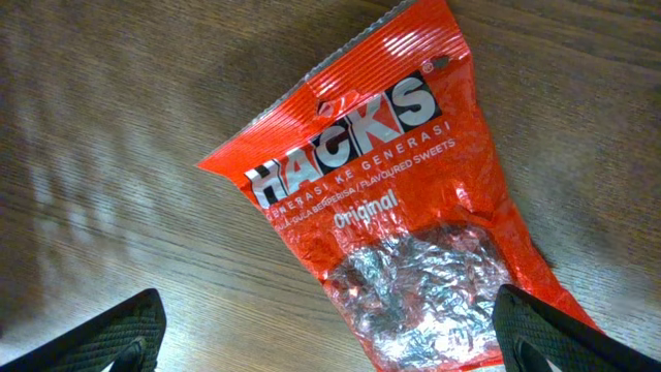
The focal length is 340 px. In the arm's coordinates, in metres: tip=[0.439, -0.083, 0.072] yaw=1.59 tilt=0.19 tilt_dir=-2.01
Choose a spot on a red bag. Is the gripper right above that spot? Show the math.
Red bag: pixel (364, 165)
Going straight down, the gripper lands at: (349, 224)
Gap right in the picture ≈ 0.004 m
Gap up in the picture ≈ 0.025 m
Picture right, in the arm's axes = (cos(yaw), sin(yaw)) = (cos(1.59), sin(1.59)) = (-0.019, 1.000)
Picture up, in the arm's axes = (-sin(yaw), cos(yaw)) = (-1.000, -0.019)
Move = gap right × picture right + gap up × picture up = 0.004 × (-0.019, 1.000) + 0.025 × (-1.000, -0.019) = (-0.025, 0.004) m
Goal = tip + move = (0.439, -0.083) + (-0.025, 0.004) = (0.414, -0.079) m
Distance to move = √((-0.025)² + 0.004²) = 0.025 m
Lined up (within 0.02 m)? 0.025 ≥ 0.02, so no
